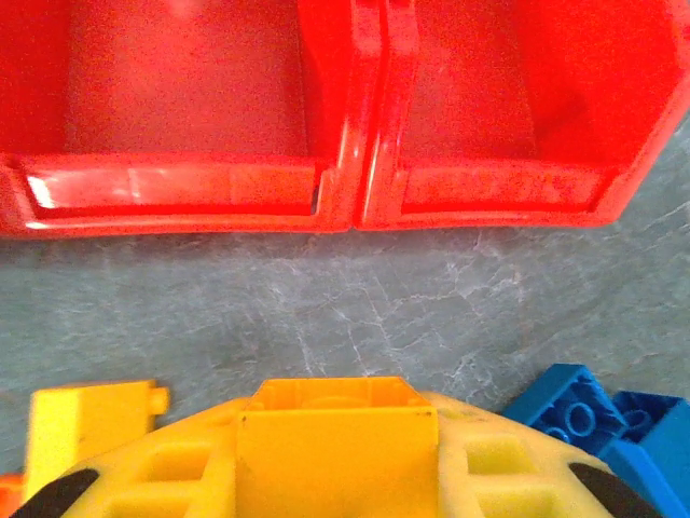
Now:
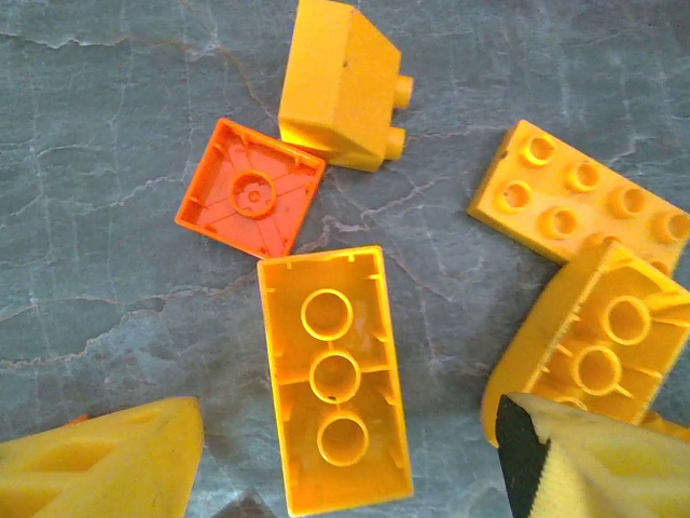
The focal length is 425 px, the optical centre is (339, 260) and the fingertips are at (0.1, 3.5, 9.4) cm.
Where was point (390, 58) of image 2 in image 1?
[135, 392]
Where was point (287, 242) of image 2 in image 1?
out of view
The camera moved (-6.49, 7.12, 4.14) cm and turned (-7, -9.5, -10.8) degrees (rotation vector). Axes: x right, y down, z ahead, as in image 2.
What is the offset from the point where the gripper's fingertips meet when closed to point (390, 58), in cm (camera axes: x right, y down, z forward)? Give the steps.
In image 1: (135, 392)
Lens distortion: small
Corrected for the turn = (135, 392) rotated by (7, 9.5, 10.8) degrees = (205, 300)
Disparity in y = 300 − 58 = 242 px
Pixels from centre = 300 − 260 = 40 px
Depth = (focal length × move down − pixels from centre × move ahead) / disparity = (425 × 7.12 − 40 × 4.14) / 242 = (3026 − 165.6) / 242 = 2860.4 / 242 = 11.8 cm
Right of the camera = (x − centre x) × depth / focal length = (390 − 339) × 11.8 / 425 = 1.4 cm
Down from the camera = (y − centre y) × depth / focal length = (58 − 260) × 11.8 / 425 = -5.6 cm
From the fingertips = (right, down, depth) − fingertips = (1.4, -5.6, 11.8) − (0.1, 3.5, 9.4) = (1.3, -9.1, 2.4) cm
Is that point where the fingertips would close? no
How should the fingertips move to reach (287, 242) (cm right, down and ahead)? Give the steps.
In image 1: out of view, so can't triangulate
Depth by eye ≈ 11.9 cm
Right of the camera = (x − centre x) × depth / focal length = (287 − 339) × 11.9 / 425 = -1.5 cm
Down from the camera = (y − centre y) × depth / focal length = (242 − 260) × 11.9 / 425 = -0.5 cm
From the fingertips = (right, down, depth) − fingertips = (-1.5, -0.5, 11.9) − (0.1, 3.5, 9.4) = (-1.6, -4.0, 2.5) cm
Is that point where the fingertips would close? no
